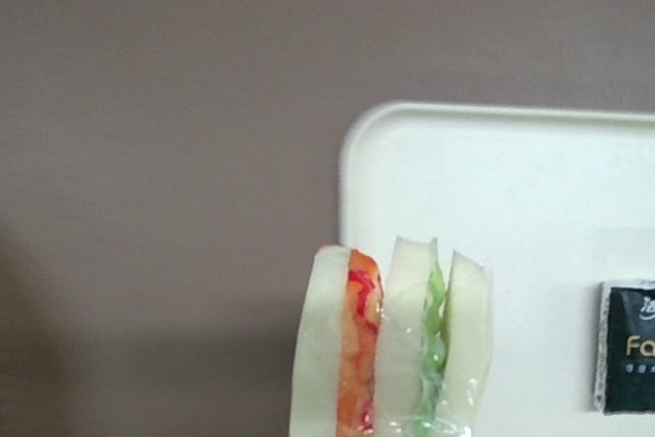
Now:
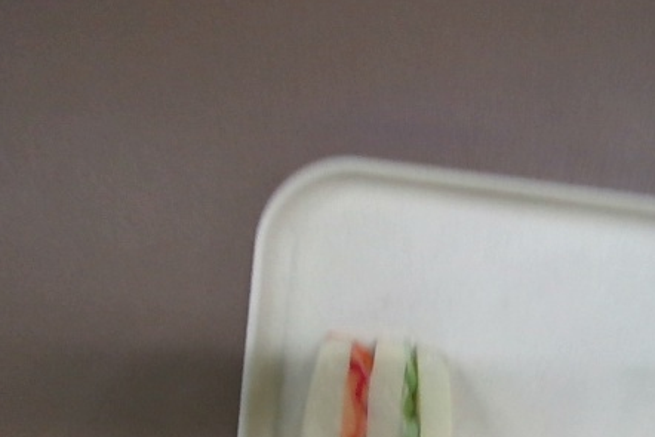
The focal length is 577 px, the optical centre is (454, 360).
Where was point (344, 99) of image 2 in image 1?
[389, 60]
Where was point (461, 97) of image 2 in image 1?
[469, 50]
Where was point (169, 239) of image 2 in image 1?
[279, 170]
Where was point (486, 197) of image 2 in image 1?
[493, 120]
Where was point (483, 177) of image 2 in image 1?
[489, 106]
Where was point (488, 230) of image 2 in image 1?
[496, 143]
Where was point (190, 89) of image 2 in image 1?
[281, 62]
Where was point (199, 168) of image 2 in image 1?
[294, 118]
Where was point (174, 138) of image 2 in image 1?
[274, 99]
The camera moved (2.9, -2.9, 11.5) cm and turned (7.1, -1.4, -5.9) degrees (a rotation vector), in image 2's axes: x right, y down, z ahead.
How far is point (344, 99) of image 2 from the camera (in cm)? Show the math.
In image 1: (389, 60)
Lens distortion: small
Corrected for the turn = (389, 60) rotated by (-7.1, 1.4, 5.9) degrees = (432, 142)
Parallax in x = 432 - 344 = 88 px
Pixels from centre = 432 - 454 = -22 px
Depth = (focal length * move right - pixels from centre * move ahead) / parallax = (577 * 2.9 - (-22) * 11.5) / 88 = (1673.3 - (-253)) / 88 = 1926.3 / 88 = 21.9 cm
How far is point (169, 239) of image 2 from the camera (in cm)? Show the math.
In image 1: (279, 170)
Lens distortion: small
Corrected for the turn = (279, 170) rotated by (-7.1, 1.4, 5.9) degrees = (316, 232)
Parallax in x = 316 - 169 = 147 px
Pixels from centre = 316 - 454 = -138 px
Depth = (focal length * move right - pixels from centre * move ahead) / parallax = (577 * 2.9 - (-138) * 11.5) / 147 = (1673.3 - (-1587)) / 147 = 3260.3 / 147 = 22.2 cm
